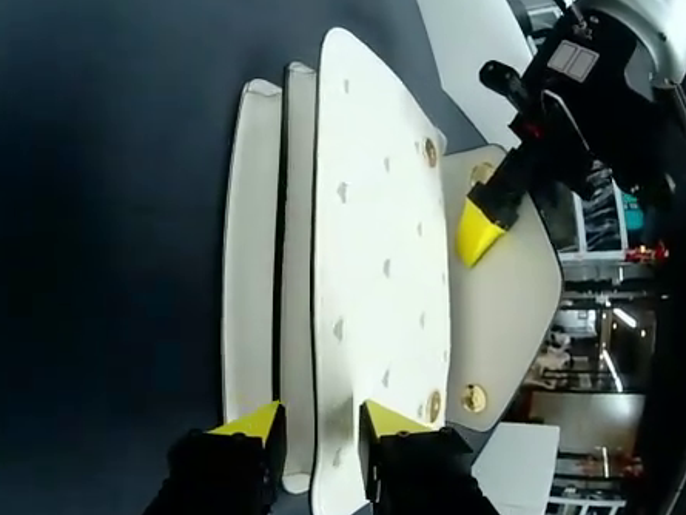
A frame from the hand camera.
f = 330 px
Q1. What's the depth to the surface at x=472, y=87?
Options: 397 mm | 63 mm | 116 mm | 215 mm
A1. 397 mm

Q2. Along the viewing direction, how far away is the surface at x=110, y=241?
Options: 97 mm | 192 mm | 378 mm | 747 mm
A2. 97 mm

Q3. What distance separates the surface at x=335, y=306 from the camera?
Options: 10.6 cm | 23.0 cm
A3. 10.6 cm

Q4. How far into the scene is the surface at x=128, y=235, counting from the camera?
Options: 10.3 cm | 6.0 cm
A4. 10.3 cm

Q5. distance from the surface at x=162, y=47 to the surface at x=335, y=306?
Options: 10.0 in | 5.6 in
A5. 5.6 in

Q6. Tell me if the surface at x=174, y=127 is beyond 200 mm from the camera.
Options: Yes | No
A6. No

